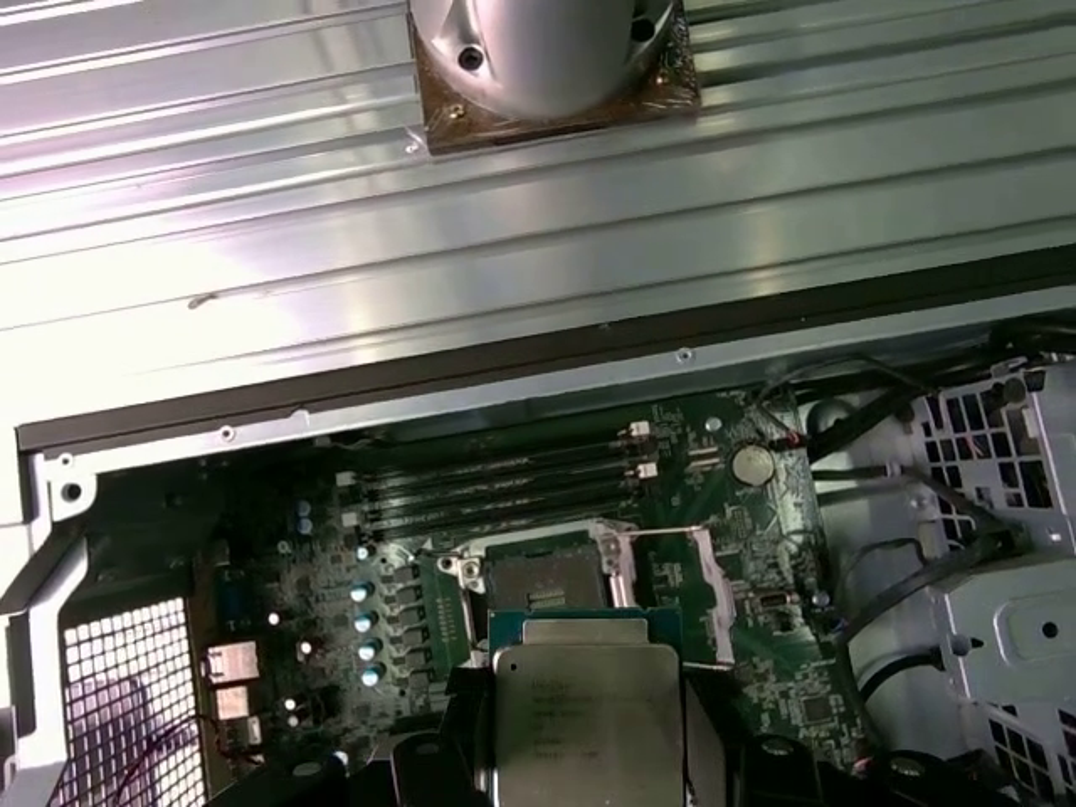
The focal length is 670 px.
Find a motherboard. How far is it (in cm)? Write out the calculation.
Position in the image: (379, 545)
Edges: (215, 571), (829, 579)
Size in the image = sqrt((829 - 215)^2 + (579 - 571)^2) = 614 px
Physical size: about 30.8 cm
Depth = focal length * physical size / size in the image = 670 * 30.8 / 614 = 33.6 cm
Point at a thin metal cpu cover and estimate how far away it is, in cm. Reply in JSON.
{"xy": [589, 713], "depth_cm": 14.2}
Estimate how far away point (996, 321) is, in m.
0.200
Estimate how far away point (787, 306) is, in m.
0.196
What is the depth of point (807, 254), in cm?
37.2
